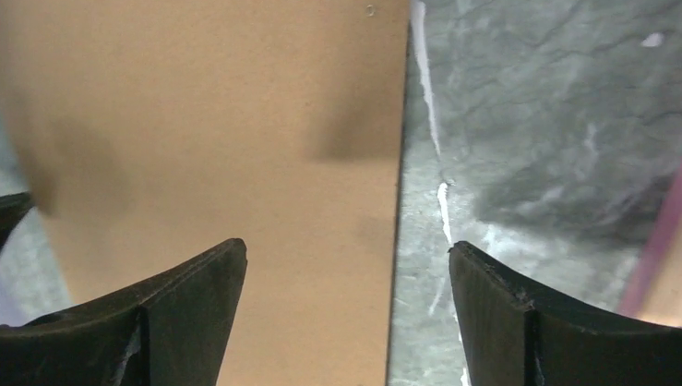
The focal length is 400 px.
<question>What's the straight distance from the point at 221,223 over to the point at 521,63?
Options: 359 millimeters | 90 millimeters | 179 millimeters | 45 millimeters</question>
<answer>179 millimeters</answer>
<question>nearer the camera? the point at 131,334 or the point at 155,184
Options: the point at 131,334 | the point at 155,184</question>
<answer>the point at 131,334</answer>
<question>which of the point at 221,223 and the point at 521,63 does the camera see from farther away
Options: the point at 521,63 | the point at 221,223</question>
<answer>the point at 221,223</answer>
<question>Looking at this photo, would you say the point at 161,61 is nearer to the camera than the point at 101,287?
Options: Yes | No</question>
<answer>Yes</answer>
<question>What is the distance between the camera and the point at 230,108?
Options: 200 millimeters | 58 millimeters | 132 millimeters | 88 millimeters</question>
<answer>200 millimeters</answer>
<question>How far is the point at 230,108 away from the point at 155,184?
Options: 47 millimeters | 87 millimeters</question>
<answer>87 millimeters</answer>
